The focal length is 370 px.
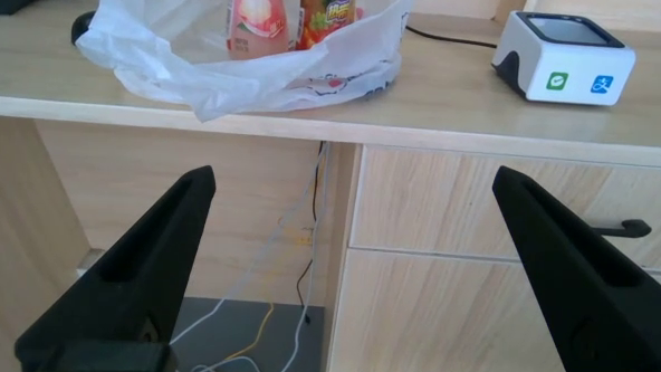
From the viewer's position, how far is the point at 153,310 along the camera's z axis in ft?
0.27

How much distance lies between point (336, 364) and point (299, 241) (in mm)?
519

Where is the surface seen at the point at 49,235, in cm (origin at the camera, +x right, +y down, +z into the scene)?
(-79.9, 14.0, 101.5)

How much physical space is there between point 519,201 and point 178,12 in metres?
0.47

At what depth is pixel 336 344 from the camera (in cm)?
58.1

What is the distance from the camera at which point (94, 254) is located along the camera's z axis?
1179 millimetres

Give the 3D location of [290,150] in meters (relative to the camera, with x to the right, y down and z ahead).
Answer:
(-0.101, -0.088, 0.909)

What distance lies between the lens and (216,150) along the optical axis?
925 mm

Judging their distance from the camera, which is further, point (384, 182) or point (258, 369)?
point (258, 369)

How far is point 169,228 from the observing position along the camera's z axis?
0.10m

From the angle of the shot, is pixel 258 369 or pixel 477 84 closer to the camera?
pixel 477 84

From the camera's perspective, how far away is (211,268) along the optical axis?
4.034ft

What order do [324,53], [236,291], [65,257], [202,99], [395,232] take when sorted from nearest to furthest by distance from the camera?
[202,99]
[324,53]
[395,232]
[65,257]
[236,291]

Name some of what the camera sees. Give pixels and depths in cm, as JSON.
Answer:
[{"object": "bag", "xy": [252, 63], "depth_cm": 30.7}]

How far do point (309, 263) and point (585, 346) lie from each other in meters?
1.11

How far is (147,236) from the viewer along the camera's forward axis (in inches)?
3.72

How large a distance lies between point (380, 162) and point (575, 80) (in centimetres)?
22.8

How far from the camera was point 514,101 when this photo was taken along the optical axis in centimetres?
39.6
